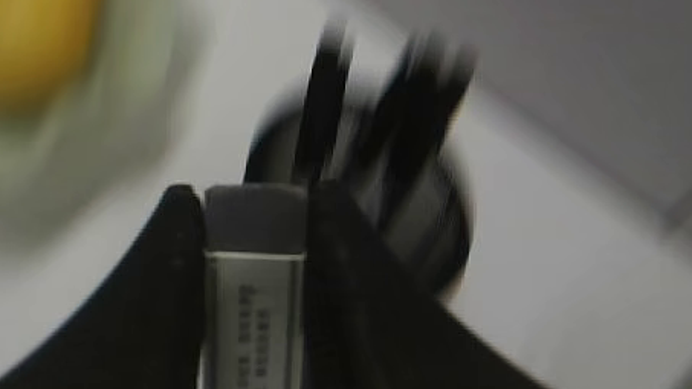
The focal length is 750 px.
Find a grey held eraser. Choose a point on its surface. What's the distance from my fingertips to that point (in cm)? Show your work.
Where the fingertips would meet: at (258, 246), depth ≈ 12.1 cm
Grey held eraser: at (252, 363), depth ≈ 10.5 cm
Ahead = object depth - fingertip depth = 10.5 - 12.1 = -1.6 cm
Right of the fingertips ≈ -0.1 cm
Down from the fingertips ≈ 1.3 cm
Total distance = sqrt(ahead^2 + right^2 + down^2) = sqrt((-1.6)^2 + (-0.1)^2 + 1.3^2) = 2.1 cm
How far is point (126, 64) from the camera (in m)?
0.378
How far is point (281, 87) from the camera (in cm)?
40.4
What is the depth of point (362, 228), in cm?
10.2
